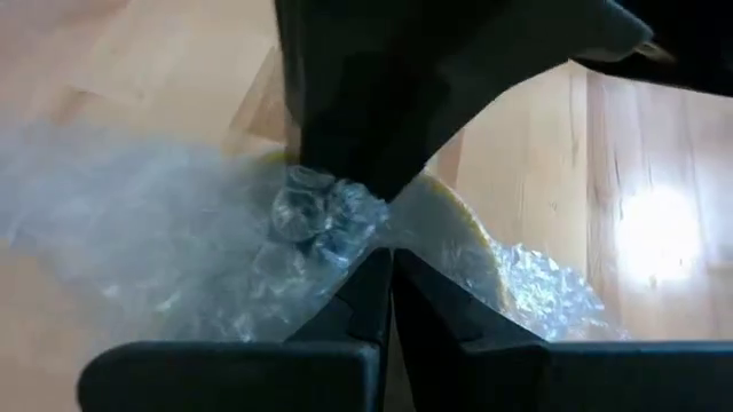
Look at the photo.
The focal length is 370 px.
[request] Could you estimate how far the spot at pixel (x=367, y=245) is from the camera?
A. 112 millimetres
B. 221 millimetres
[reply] A. 112 millimetres
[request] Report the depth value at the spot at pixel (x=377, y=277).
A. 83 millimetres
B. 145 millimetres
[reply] A. 83 millimetres
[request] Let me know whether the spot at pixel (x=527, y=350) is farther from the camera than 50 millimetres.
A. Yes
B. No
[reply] B. No
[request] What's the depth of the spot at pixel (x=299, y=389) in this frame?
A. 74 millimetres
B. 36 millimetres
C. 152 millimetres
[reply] B. 36 millimetres
